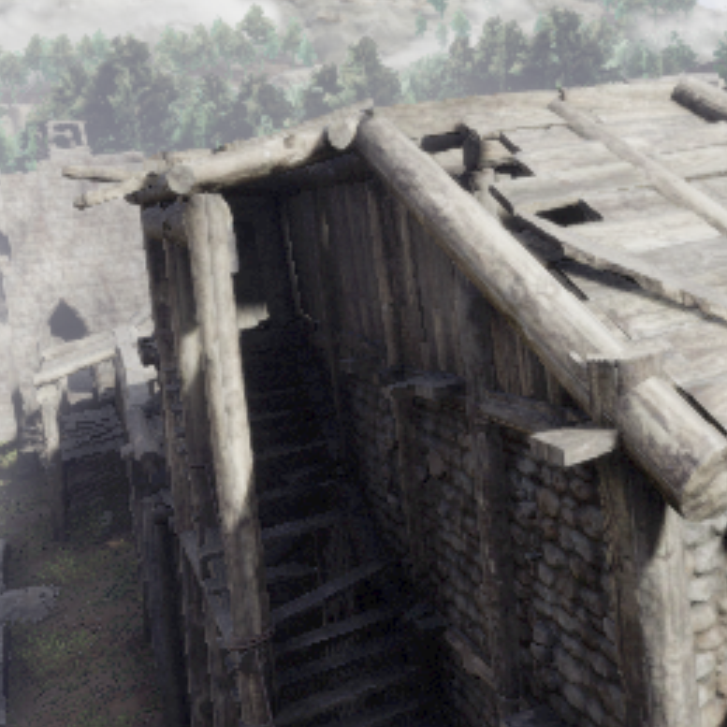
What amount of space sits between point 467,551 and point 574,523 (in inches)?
102

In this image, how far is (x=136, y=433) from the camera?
1892 cm

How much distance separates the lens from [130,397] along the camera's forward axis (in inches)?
824

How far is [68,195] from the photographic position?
128ft

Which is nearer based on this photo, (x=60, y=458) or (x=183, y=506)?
(x=183, y=506)

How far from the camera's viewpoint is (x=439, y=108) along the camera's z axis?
10.8 meters

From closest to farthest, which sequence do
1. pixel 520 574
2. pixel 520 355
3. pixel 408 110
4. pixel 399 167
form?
pixel 520 355, pixel 520 574, pixel 399 167, pixel 408 110

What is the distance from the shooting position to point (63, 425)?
110ft

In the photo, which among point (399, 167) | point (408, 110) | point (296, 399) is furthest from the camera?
point (296, 399)

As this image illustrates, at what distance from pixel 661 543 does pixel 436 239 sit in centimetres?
393

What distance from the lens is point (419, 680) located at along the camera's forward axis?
11.7 m

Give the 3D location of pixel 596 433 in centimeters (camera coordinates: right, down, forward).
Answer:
(170, 49, 643)

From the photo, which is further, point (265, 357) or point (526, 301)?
point (265, 357)

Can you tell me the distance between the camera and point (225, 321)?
1055 cm

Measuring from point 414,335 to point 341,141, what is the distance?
8.01 feet

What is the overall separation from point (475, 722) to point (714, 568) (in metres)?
4.53

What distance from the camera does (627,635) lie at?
22.0 feet

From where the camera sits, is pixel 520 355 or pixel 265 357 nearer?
pixel 520 355

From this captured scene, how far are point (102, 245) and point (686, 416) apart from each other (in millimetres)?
36466

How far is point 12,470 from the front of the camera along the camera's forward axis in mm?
36325

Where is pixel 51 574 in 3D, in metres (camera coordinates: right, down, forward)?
(-8.11, 5.43, 26.78)

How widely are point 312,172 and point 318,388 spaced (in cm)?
365

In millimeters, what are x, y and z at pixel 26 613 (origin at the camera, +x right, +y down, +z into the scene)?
(-8134, 6000, 25071)
